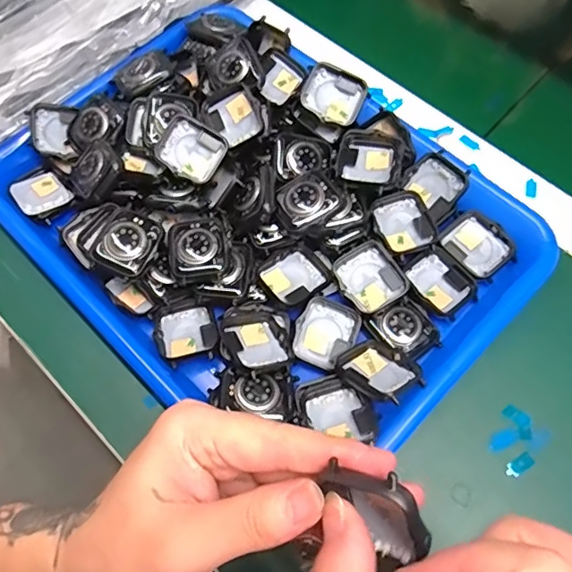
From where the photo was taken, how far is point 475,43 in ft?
3.875

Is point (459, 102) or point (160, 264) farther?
point (459, 102)

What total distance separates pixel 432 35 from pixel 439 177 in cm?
100.1

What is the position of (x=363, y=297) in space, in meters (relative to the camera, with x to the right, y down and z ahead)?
(0.050, 0.007, 0.334)

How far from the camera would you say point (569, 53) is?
4.003ft

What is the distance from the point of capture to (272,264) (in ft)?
1.119

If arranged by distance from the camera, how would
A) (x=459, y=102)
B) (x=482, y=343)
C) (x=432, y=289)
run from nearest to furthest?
1. (x=482, y=343)
2. (x=432, y=289)
3. (x=459, y=102)

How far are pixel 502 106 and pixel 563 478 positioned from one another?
1.151m

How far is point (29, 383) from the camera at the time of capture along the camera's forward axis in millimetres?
1114

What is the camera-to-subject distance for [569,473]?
0.996 ft

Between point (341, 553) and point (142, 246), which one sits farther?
point (142, 246)

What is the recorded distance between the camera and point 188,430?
0.203m

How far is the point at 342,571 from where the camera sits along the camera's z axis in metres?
0.172

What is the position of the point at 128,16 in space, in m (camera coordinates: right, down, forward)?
(-0.113, -0.194, 0.368)

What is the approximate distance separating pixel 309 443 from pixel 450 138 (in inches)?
11.44

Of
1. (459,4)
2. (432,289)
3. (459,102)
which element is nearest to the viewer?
(432,289)

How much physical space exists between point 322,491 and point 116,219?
216mm

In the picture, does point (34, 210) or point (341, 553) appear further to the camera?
point (34, 210)

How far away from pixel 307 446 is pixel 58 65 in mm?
319

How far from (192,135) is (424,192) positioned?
16.3cm

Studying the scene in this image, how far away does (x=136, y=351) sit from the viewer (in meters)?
0.321

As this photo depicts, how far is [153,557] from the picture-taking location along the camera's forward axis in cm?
18.5

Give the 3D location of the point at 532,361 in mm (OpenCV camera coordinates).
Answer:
(154, 47, 332)
